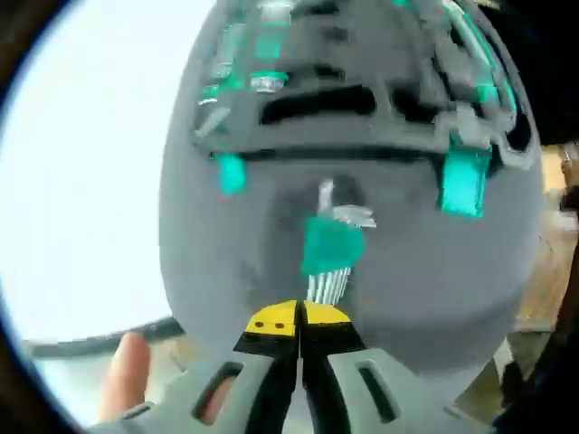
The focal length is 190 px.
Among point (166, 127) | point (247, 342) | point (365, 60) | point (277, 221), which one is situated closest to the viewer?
point (247, 342)

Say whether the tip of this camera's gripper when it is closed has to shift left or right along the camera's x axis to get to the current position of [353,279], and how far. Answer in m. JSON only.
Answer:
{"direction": "right", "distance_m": 0.057}

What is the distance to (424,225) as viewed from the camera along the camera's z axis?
0.126 meters

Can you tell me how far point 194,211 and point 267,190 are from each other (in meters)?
0.178

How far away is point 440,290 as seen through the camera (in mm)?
117

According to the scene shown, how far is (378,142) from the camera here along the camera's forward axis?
0.346 ft

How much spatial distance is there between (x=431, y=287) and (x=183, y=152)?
1.441 feet

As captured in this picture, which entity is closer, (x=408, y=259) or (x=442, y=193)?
(x=442, y=193)

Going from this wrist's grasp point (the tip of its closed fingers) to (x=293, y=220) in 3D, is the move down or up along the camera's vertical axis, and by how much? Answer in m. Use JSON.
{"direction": "up", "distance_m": 0.047}

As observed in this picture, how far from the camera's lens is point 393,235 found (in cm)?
14.1

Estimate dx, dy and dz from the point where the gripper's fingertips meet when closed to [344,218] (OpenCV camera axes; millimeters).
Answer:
(44, -49, 29)

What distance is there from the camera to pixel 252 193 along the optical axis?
0.727ft

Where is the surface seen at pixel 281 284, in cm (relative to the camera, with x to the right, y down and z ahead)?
(-1.3, 7.6, 20.7)

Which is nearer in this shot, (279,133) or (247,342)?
(247,342)

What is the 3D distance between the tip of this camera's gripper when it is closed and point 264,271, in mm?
102

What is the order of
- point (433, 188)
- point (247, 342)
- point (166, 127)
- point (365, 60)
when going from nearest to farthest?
point (247, 342), point (365, 60), point (433, 188), point (166, 127)

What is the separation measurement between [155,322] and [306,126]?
27.08 inches

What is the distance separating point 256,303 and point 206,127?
240 millimetres

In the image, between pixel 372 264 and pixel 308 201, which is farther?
pixel 308 201

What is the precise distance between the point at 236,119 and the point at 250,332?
0.620ft

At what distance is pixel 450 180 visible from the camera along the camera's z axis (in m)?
0.103

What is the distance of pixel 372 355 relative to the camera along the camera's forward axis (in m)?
0.052

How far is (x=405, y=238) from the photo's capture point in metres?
0.135

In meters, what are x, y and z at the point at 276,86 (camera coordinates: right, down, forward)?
(-0.016, -0.119, 0.145)

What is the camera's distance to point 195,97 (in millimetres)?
290

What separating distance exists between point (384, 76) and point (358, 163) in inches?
3.06

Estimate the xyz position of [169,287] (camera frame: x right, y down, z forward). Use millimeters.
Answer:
(-367, 211, 454)
